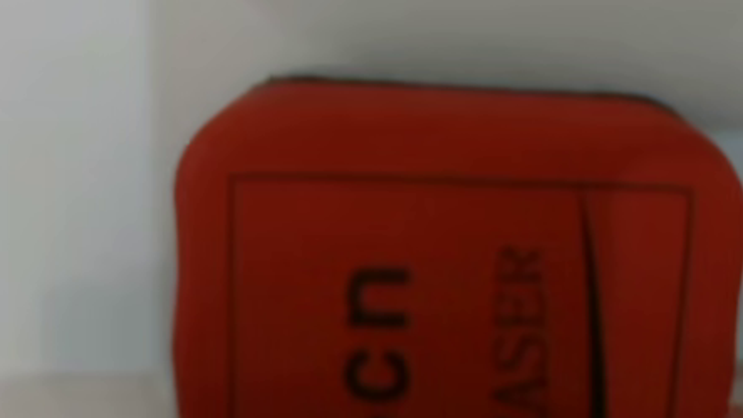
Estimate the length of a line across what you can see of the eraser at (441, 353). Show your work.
Physical span ≈ 6.2 cm
Endpoints: (173, 353), (733, 353)
Span in pixels = 733 − 173 = 560 px
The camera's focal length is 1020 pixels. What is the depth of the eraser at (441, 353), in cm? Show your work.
Depth = focal length × physical span / span in pixels = 1020 × 6.2 / 560 = 11.3 cm
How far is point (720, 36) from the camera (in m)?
0.137
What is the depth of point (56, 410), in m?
0.150
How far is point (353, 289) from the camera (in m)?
0.112
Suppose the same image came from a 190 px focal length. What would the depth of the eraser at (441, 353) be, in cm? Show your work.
Depth = focal length × physical span / span in pixels = 190 × 6.2 / 560 = 2.1 cm
